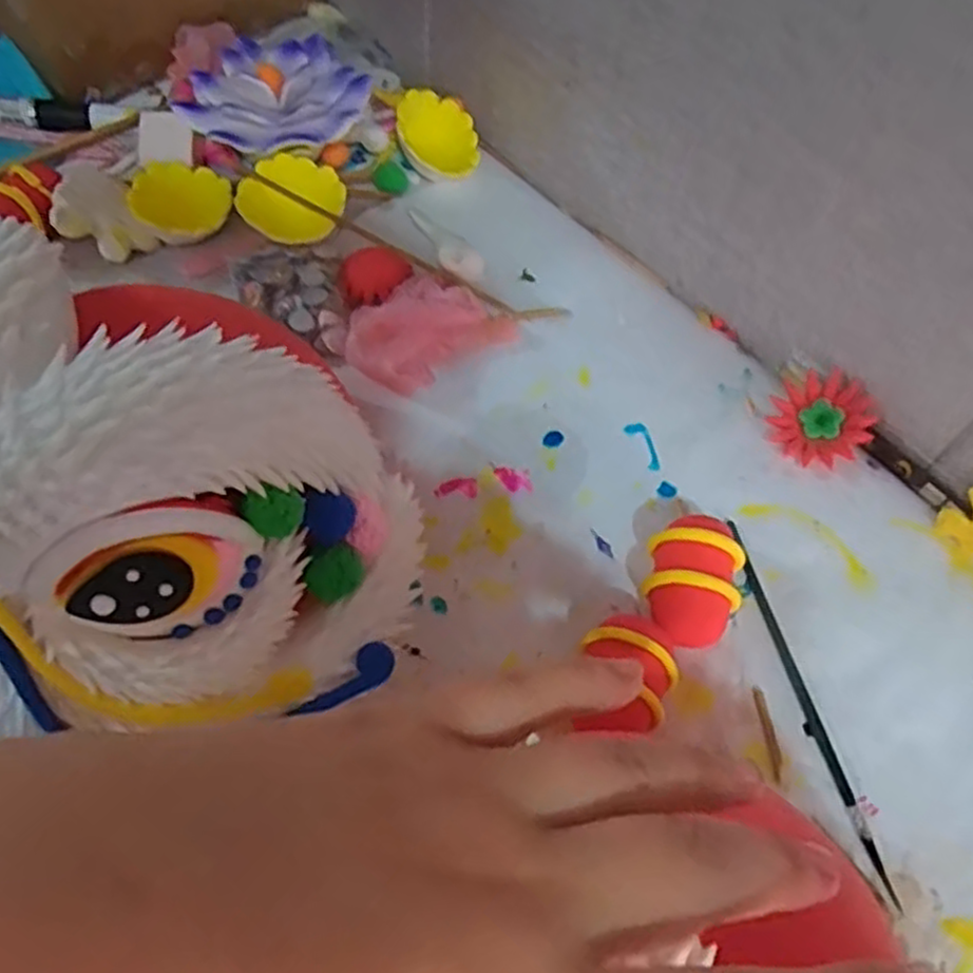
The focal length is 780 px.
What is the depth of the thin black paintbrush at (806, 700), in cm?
32.2
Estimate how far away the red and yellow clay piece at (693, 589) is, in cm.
33.1
